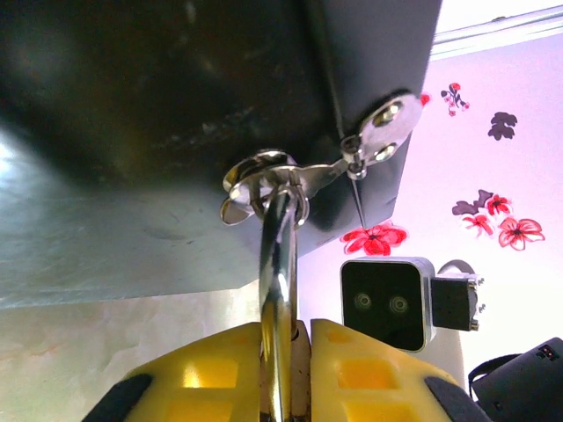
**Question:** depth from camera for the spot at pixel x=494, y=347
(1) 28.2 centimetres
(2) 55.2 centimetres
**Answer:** (2)

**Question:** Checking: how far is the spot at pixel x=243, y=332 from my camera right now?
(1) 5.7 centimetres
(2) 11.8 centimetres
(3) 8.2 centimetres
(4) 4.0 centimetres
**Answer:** (3)

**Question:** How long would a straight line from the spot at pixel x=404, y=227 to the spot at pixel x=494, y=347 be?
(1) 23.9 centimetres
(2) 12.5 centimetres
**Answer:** (1)

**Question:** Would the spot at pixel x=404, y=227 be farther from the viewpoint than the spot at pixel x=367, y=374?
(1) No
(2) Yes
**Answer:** (2)

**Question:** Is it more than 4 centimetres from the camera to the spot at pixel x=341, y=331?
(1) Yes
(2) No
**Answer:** (1)

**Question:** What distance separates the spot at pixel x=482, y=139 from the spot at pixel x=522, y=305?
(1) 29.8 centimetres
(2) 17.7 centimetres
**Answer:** (1)

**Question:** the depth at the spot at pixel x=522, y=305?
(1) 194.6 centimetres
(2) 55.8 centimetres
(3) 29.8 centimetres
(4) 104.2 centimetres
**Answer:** (2)

